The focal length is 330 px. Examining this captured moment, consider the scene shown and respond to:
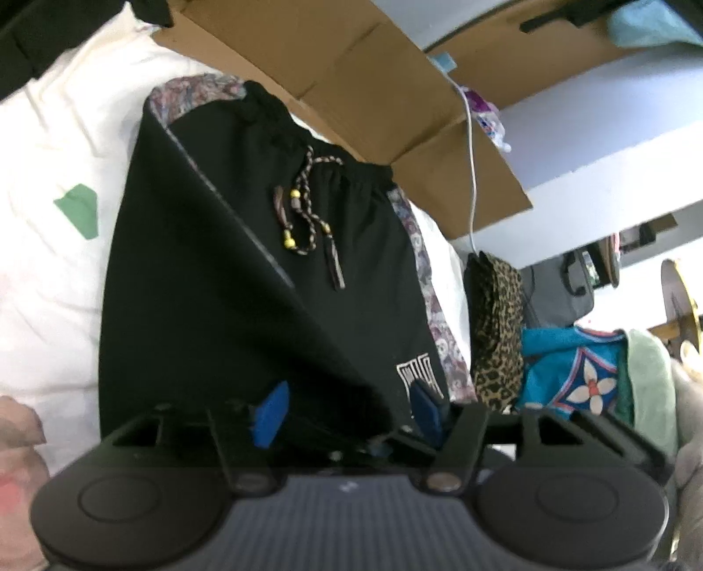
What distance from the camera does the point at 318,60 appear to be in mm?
498

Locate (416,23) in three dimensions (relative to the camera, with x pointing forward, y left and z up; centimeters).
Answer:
(45.2, -11.8, 51.5)

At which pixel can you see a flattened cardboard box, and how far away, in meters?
(352, 75), 0.513 meters

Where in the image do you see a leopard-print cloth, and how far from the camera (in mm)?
(498, 324), 572 mm

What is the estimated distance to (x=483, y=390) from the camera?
552 millimetres

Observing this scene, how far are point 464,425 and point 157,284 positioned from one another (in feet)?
0.75

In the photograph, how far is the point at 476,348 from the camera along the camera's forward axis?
581 mm

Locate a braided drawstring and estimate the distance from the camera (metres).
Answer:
(307, 211), 0.380 metres

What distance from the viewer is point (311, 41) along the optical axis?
47.1 centimetres

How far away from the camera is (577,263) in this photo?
91.2 centimetres

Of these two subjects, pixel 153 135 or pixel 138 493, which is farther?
pixel 153 135

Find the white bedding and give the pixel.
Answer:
(57, 144)

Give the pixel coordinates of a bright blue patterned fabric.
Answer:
(567,370)

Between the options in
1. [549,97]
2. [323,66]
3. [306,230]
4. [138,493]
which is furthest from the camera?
[549,97]

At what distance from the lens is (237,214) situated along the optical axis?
31.4 centimetres

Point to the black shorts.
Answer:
(228, 281)

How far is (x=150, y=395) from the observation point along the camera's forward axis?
7.57 inches

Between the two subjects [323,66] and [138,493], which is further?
[323,66]

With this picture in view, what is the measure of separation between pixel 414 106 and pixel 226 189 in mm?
410

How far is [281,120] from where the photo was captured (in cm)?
39.0

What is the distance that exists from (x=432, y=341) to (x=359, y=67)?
50.6 cm

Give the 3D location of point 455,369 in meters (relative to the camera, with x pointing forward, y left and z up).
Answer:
(0.522, -0.171, -0.123)

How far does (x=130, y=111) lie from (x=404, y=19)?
0.51m
